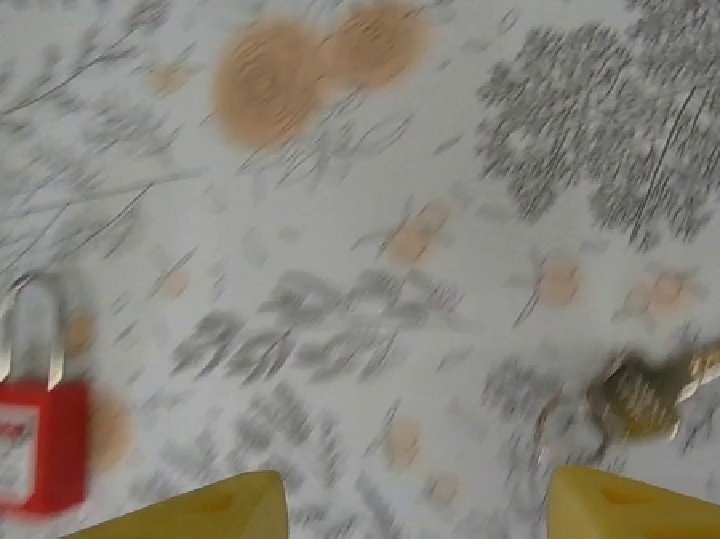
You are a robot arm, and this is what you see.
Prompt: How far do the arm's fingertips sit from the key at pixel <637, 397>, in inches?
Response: 4.0 in

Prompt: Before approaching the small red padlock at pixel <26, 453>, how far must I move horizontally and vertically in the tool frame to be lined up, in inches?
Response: left 5.3 in, down 3.2 in

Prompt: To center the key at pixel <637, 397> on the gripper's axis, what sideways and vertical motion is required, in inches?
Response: right 2.5 in, down 1.4 in

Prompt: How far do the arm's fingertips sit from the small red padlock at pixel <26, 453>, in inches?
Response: 7.3 in

